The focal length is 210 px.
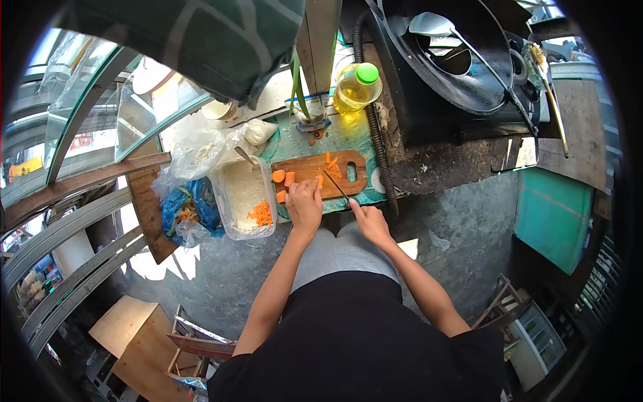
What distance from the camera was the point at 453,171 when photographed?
0.490m

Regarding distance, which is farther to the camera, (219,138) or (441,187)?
(441,187)

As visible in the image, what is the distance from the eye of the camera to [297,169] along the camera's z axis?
0.504 m

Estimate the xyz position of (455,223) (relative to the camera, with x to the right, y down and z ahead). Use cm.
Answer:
(111.3, 13.0, 134.0)

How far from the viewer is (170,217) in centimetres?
48.2

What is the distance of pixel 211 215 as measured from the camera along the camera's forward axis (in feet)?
1.645

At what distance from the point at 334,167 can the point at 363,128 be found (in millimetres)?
126

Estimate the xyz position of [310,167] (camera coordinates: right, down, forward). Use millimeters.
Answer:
(-6, -98, 502)

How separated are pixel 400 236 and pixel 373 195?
101.1 centimetres

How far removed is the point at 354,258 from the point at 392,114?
366 millimetres

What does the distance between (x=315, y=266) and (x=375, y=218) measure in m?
0.174

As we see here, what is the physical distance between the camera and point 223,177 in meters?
0.498

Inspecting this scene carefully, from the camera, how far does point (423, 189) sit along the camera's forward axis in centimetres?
51.1

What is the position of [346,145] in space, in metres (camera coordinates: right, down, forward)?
(0.084, -0.154, 0.498)

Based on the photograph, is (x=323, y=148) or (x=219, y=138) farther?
(x=323, y=148)

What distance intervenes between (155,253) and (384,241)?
604mm

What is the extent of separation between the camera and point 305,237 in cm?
41.2

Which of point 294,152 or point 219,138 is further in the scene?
point 294,152

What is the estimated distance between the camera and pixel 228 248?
1.473m

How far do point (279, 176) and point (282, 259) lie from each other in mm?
199

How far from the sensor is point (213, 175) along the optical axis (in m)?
0.446
